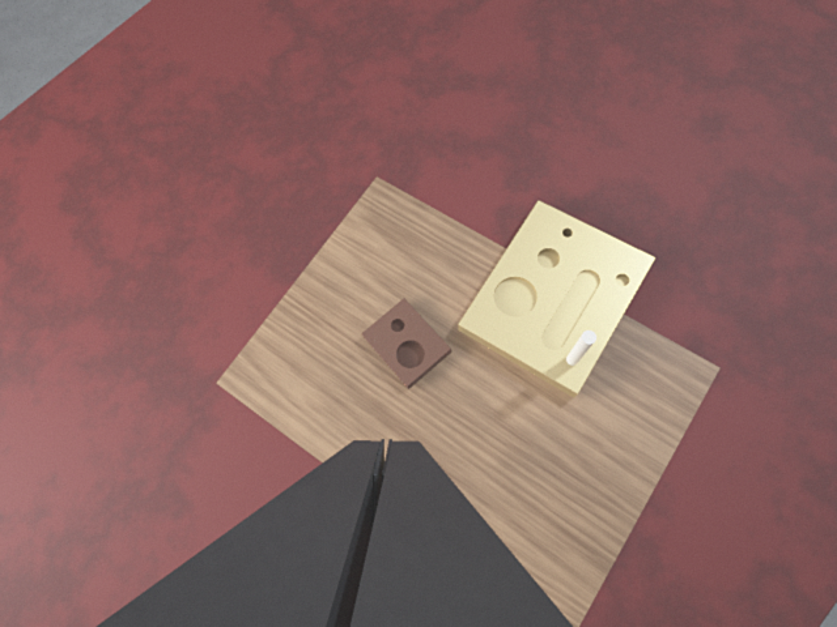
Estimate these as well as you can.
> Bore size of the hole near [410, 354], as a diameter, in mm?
About 25 mm.
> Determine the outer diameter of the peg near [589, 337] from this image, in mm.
About 10 mm.
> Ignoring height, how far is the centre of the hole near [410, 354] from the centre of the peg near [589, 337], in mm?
About 137 mm.
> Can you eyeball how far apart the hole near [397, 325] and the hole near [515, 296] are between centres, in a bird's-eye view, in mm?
About 106 mm.
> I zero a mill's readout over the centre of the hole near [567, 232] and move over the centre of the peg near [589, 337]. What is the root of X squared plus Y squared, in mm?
About 117 mm.
